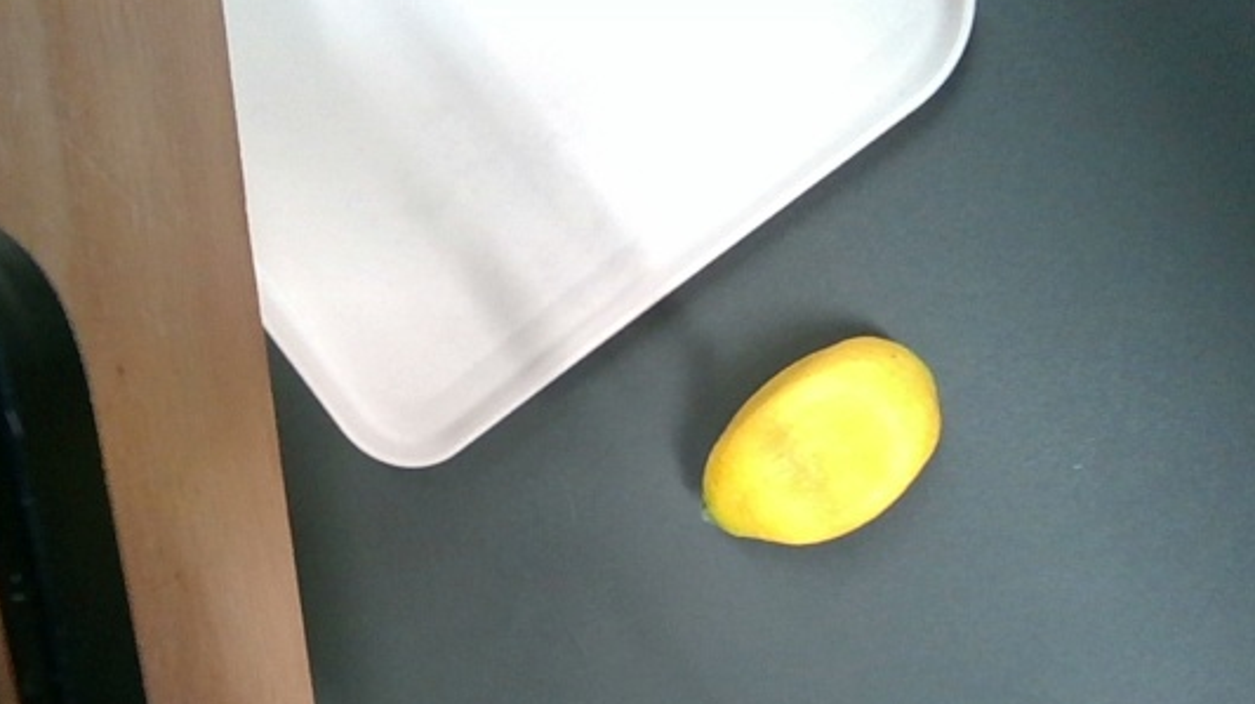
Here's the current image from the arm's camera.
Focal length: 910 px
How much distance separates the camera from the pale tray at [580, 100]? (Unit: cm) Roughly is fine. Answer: Its depth is about 31 centimeters.
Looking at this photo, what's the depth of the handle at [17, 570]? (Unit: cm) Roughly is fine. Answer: I'd estimate 8 centimeters.
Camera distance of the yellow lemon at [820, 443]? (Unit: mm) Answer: 286 millimeters from the camera.
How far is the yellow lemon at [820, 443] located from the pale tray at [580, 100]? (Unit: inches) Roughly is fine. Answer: 6 inches or so.
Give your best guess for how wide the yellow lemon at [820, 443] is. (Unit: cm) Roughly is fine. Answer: roughly 6 centimeters
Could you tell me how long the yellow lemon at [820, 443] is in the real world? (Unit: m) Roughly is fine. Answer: It comes to about 0.08 meters.
